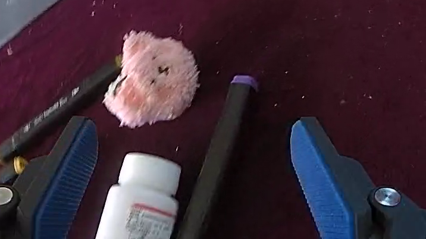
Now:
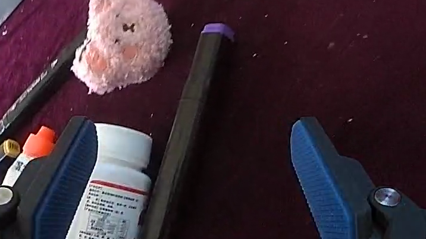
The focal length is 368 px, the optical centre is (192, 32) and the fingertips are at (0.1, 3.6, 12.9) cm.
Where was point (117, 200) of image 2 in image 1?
[154, 222]
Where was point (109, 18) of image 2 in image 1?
[146, 59]
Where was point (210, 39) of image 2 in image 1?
[239, 89]
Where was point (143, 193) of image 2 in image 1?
[173, 216]
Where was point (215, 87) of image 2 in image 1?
[241, 130]
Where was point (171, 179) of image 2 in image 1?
[201, 205]
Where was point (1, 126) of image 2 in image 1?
[11, 144]
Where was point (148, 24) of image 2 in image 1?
[181, 69]
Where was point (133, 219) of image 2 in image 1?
out of view
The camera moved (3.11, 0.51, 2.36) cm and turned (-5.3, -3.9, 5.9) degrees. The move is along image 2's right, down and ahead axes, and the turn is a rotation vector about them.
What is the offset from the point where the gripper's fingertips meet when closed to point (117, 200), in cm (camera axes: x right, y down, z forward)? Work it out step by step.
In image 1: (154, 222)
Lens distortion: large, but it mostly cancels out here
With the camera's turn undone = (154, 222) rotated by (5.3, 3.9, -5.9) degrees = (197, 182)
Shift in x = 197 - 117 = 80 px
Pixels from centre = 197 - 192 = 5 px
Depth = (focal length * move right - pixels from centre * move ahead) / shift = (368 * 3.11 - 5 * 2.36) / 80 = (1144.48 - 11.8) / 80 = 1132.68 / 80 = 14.2 cm
Right of the camera ≈ -3.2 cm
Down from the camera ≈ 7.0 cm
From the fingertips = (right, down, depth) - fingertips = (-3.2, 7.0, 14.2) - (0.1, 3.6, 12.9) = (-3.3, 3.4, 1.3) cm
Would the fingertips close on that exact spot? no
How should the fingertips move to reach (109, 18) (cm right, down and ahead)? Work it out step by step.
In image 1: (146, 59)
Lens distortion: small
With the camera's turn undone = (146, 59) rotated by (5.3, 3.9, -5.9) degrees = (173, 28)
Shift in x = 173 - 109 = 64 px
Pixels from centre = 173 - 192 = -19 px
Depth = (focal length * move right - pixels from centre * move ahead) / shift = (368 * 3.11 - (-19) * 2.36) / 64 = (1144.48 - (-44.84)) / 64 = 1189.32 / 64 = 18.6 cm
Right of the camera = (x - centre x) * depth / focal length = (109 - 192) * 18.6 / 368 = -4.2 cm
Down from the camera = (y - centre y) * depth / focal length = (18 - 32) * 18.6 / 368 = -0.7 cm
From the fingertips = (right, down, depth) - fingertips = (-4.2, -0.7, 18.6) - (0.1, 3.6, 12.9) = (-4.3, -4.3, 5.7) cm
Would the fingertips close on that exact spot? no
